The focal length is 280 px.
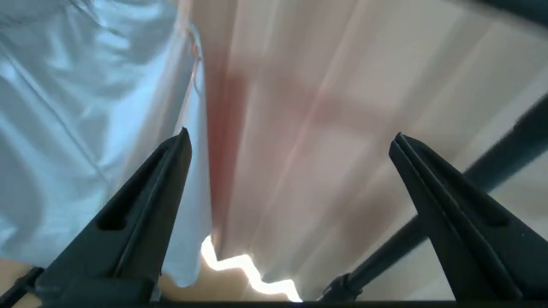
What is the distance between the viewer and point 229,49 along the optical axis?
0.479 metres

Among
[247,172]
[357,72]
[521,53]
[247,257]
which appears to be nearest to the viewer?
[521,53]

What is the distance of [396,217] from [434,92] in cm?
29.1

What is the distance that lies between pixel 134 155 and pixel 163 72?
14.4 centimetres

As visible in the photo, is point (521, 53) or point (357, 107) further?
point (357, 107)

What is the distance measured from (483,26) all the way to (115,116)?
0.506 metres

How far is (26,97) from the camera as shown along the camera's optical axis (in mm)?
341

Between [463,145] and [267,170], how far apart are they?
1.287 ft

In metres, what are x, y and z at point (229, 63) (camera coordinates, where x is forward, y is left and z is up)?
(0.500, 0.084, 0.173)

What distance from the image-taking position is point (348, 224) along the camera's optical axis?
670 millimetres

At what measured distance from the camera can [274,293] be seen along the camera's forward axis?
1.010 meters

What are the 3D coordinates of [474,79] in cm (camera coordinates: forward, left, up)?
(36.7, -26.8, 10.6)

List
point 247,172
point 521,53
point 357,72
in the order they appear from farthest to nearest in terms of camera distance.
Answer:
point 247,172, point 357,72, point 521,53

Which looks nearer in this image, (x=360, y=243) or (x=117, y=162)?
(x=117, y=162)

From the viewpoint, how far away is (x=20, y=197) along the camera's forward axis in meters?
0.400

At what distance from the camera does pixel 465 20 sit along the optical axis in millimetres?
330

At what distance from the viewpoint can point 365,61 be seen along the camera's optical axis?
0.410 metres

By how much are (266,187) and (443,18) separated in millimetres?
500

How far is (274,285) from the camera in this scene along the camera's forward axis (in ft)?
3.357

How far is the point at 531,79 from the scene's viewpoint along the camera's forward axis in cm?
33.9

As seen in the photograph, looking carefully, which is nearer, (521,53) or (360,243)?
(521,53)

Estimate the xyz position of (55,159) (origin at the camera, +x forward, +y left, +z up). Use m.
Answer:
(0.395, 0.324, -0.002)

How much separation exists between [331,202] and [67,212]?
0.518 m
